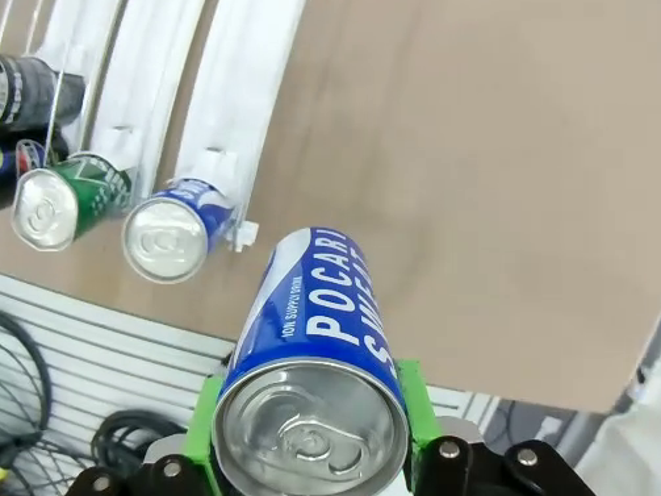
How far is the surface at (33, 484) from me, looking through this camera?
=> 63.2 cm
How far is the surface at (563, 8) from me, looking through this camera?
=> 37.2 cm
How far is the can @ (312, 332) from me, looking through this camera?
=> 12.0 cm
How far is the surface at (316, 475) from me, looking through this camera?
=> 11.5 cm
How far is the surface at (103, 459) from me, looking through this camera?
=> 60.8 cm
